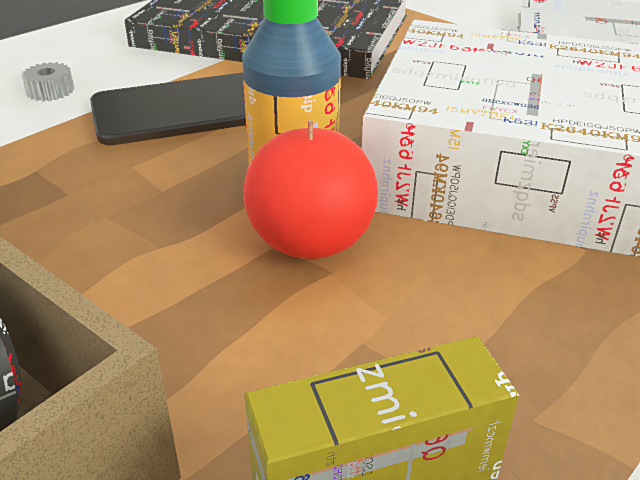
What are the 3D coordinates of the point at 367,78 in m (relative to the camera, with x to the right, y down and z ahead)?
(0.039, -0.132, 0.586)

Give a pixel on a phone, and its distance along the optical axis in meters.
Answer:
(168, 109), 0.525 meters

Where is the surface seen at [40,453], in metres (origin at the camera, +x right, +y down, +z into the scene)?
(-0.086, 0.066, 0.221)

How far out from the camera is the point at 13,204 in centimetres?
44.2

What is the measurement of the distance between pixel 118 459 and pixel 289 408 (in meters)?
0.077

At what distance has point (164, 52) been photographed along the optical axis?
627mm

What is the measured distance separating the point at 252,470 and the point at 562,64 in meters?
0.336

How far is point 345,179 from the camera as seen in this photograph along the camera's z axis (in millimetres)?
362

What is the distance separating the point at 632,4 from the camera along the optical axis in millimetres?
669

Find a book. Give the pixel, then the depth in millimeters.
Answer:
(241, 18), 625 millimeters

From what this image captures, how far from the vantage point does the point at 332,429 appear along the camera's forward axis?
8.28 inches

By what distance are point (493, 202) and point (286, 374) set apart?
0.161 metres

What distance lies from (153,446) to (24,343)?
0.086 metres

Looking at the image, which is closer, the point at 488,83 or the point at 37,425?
the point at 37,425

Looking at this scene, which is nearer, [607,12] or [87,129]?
[87,129]

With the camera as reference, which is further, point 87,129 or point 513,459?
point 87,129

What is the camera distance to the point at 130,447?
256 mm

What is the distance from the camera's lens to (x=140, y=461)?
26.4 cm

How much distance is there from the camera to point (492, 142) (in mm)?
388
